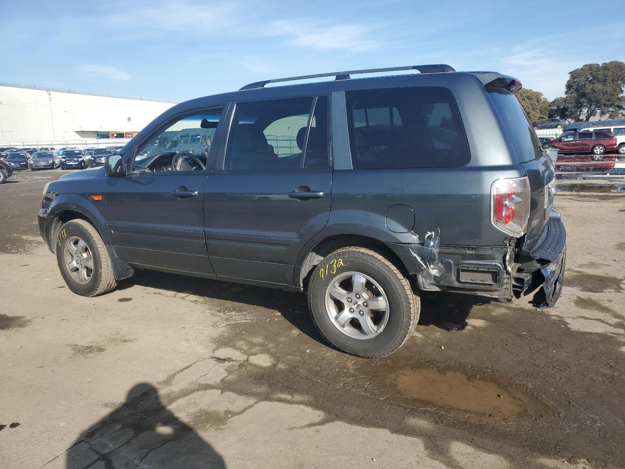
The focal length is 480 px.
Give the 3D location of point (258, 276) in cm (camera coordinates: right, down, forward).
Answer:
(-47, 36, 409)

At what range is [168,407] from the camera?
10.0 feet

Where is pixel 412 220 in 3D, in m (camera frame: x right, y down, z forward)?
(0.69, -0.10, 3.29)

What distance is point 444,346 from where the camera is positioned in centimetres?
385

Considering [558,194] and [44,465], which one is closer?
[44,465]

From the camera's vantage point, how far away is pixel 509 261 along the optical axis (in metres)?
3.15

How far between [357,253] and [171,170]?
2070 millimetres

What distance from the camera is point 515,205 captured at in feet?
10.0

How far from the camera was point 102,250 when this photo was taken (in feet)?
16.4

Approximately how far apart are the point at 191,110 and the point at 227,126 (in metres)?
0.51

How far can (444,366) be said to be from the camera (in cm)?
353

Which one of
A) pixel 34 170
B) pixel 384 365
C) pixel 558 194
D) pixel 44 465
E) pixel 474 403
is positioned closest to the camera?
pixel 44 465

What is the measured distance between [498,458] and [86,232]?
4.36 meters

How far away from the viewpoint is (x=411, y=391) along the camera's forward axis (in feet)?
10.5

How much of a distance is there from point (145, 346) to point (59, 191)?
235cm

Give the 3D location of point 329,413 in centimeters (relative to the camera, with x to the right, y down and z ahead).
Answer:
(11, 111, 296)

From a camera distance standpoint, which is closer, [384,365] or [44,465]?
[44,465]

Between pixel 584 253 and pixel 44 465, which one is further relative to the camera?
pixel 584 253

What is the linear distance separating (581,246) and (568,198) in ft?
19.8

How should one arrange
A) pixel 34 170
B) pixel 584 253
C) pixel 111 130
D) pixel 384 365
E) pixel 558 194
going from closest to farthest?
pixel 384 365, pixel 584 253, pixel 558 194, pixel 34 170, pixel 111 130

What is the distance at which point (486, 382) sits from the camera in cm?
328

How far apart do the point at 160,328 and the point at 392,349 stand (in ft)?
7.07

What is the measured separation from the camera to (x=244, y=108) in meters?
4.14
